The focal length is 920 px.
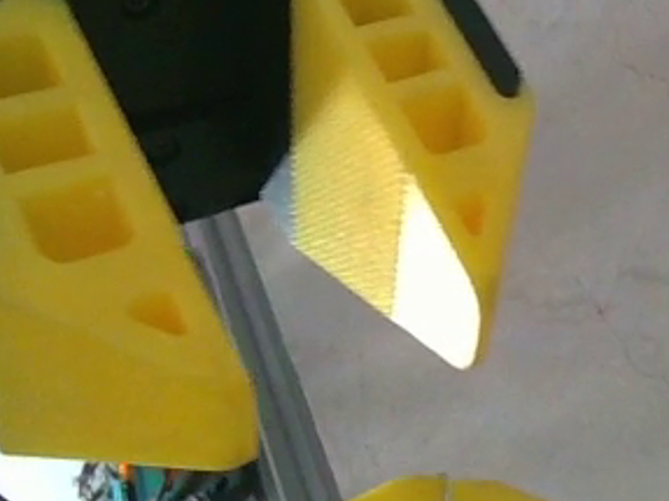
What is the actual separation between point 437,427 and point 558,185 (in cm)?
11.9

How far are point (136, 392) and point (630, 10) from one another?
0.359 m

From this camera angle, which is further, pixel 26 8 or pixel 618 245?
pixel 618 245

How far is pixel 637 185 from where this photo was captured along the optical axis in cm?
36.4

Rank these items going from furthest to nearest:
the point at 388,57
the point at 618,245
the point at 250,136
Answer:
the point at 618,245 → the point at 250,136 → the point at 388,57

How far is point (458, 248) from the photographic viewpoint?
0.381 feet

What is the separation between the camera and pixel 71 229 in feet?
0.366

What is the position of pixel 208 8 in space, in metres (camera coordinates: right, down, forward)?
(-0.021, -0.041, 0.156)

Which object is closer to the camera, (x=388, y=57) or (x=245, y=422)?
(x=245, y=422)

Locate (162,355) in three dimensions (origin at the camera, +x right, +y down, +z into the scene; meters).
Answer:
(-0.018, 0.011, 0.101)

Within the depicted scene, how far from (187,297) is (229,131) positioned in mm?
74

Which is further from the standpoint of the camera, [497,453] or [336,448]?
[336,448]

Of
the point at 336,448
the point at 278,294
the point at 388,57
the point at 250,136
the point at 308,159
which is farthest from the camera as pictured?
the point at 278,294

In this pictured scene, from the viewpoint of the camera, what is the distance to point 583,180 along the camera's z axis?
387mm

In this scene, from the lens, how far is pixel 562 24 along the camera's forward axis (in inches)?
16.96

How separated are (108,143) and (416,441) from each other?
1.037 ft

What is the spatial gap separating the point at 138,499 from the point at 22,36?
45.5cm

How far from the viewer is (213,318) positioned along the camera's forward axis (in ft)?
0.345

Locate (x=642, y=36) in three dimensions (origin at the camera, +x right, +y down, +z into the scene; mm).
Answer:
(137, -95, 390)

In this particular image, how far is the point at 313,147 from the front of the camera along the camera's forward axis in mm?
151

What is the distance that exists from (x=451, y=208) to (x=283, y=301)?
40.8 centimetres

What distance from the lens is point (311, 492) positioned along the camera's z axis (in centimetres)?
44.7

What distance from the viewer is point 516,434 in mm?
367
